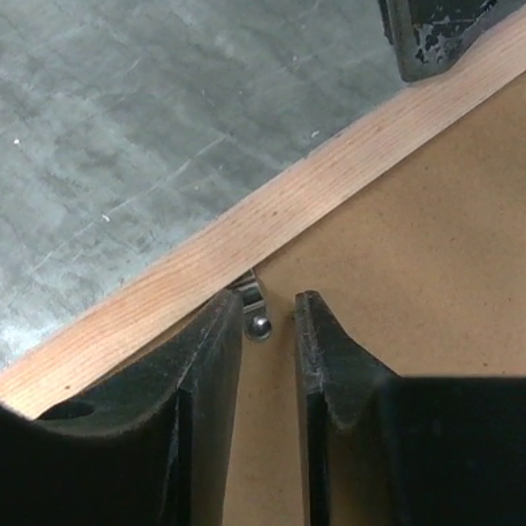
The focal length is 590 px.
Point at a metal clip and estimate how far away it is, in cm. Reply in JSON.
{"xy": [246, 286], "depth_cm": 15.2}
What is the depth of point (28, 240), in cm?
15.9
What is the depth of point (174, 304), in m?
0.144
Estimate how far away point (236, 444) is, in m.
0.152
